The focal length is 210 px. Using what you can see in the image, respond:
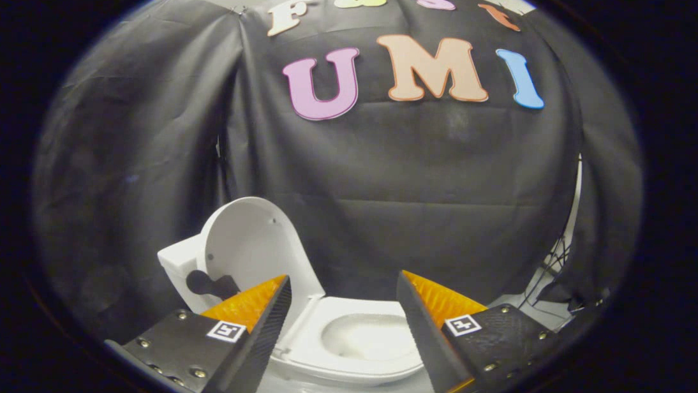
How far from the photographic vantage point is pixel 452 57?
1.689 feet

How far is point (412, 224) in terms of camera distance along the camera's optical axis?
694 mm

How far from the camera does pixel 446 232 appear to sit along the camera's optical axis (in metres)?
0.658

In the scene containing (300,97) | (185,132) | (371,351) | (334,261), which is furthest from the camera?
(334,261)

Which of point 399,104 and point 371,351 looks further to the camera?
point 399,104

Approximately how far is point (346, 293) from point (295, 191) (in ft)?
1.853

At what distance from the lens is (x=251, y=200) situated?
445 millimetres

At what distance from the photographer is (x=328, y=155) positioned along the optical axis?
0.755 m

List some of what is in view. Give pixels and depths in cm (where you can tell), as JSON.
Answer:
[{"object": "tank", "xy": [175, 266], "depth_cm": 25.6}, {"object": "toilet lid", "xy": [252, 244]}, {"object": "black cloth wall", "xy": [415, 202], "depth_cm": 68.0}, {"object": "open bowl", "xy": [366, 337], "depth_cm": 45.8}]

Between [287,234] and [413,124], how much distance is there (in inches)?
22.33

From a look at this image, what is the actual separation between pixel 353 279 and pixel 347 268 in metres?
0.063

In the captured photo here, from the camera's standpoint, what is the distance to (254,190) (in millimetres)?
823

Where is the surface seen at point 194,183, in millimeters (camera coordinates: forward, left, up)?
(614, 565, 57)

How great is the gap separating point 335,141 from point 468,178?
489 millimetres

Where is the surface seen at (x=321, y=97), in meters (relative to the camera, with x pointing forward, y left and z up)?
(0.716, 0.104, 0.438)

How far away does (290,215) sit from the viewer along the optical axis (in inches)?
33.93

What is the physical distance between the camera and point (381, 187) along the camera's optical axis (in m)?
0.710

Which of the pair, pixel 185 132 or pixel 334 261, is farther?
pixel 334 261
